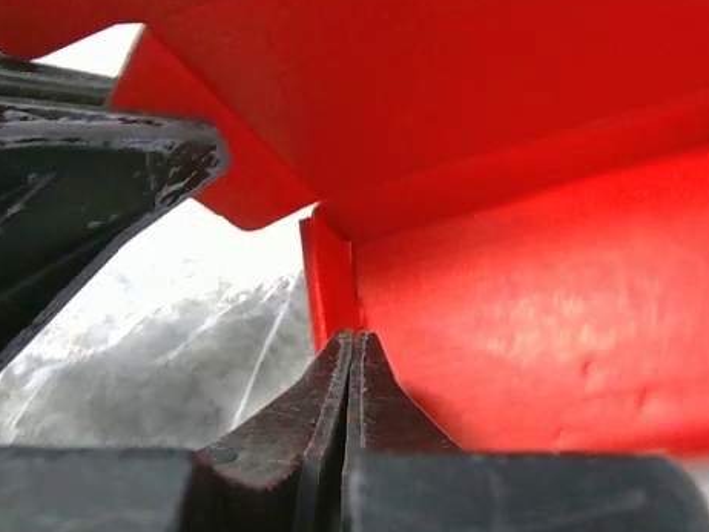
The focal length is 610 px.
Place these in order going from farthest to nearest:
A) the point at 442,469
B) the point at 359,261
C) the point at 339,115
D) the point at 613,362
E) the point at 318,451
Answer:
the point at 359,261
the point at 613,362
the point at 339,115
the point at 318,451
the point at 442,469

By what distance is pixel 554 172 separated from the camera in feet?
0.565

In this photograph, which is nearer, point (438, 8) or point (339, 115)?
point (438, 8)

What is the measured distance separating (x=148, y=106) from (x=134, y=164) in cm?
1.2

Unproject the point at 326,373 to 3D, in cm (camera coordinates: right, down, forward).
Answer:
(-0.5, 2.0, 11.3)

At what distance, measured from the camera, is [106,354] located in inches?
7.89

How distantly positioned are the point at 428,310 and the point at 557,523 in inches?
5.95

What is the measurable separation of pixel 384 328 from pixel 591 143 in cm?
7.9

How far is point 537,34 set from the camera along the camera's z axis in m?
0.125

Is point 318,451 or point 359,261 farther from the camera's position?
point 359,261

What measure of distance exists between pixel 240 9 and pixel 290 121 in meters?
0.032

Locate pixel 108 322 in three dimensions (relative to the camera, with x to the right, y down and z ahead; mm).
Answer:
(-82, 19, 203)

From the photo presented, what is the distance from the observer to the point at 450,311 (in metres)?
0.179

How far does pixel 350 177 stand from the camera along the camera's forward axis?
0.158 metres

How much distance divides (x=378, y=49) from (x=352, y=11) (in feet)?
0.036

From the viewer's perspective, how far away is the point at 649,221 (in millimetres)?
170

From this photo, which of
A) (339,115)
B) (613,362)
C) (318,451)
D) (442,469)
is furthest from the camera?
(613,362)

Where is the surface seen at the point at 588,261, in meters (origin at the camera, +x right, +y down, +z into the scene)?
(0.068, -0.001, 0.173)

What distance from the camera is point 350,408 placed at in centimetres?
9.6

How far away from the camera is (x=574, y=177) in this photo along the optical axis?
17.6cm

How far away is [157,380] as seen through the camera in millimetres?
196

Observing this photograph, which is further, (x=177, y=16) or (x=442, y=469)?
(x=177, y=16)

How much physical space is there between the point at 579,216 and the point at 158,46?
4.88 inches
